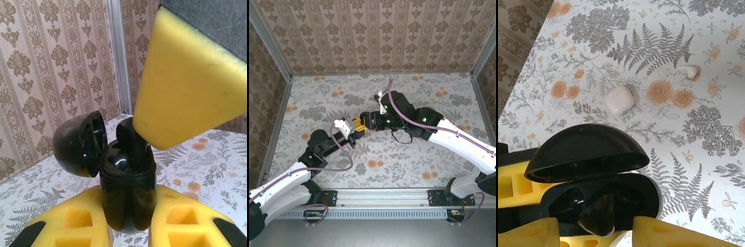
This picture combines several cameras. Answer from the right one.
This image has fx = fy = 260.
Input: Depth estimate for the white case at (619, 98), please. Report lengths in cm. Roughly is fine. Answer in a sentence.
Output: The white case at (619, 98) sits 43 cm from the camera.
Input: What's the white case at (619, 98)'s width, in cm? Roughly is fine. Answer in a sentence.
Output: The breadth of the white case at (619, 98) is about 4 cm.
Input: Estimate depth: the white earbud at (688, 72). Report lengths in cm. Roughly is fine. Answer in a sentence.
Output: The white earbud at (688, 72) sits 39 cm from the camera.
